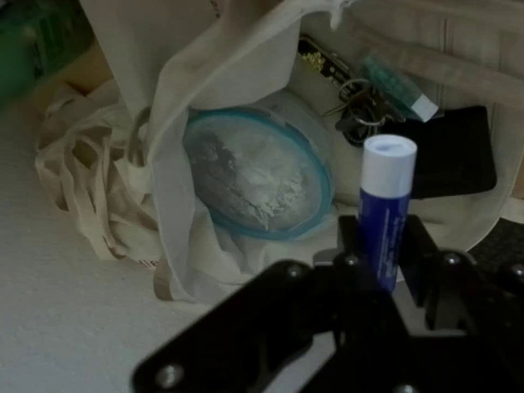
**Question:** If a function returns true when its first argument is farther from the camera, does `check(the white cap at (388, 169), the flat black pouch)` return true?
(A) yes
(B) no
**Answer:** (B) no

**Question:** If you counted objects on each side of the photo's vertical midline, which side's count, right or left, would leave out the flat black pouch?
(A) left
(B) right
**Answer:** (A) left

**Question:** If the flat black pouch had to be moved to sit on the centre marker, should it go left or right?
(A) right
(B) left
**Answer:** (B) left

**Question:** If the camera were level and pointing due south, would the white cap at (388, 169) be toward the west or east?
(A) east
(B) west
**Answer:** (B) west

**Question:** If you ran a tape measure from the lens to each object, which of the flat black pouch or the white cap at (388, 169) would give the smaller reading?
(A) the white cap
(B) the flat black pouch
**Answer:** (A) the white cap

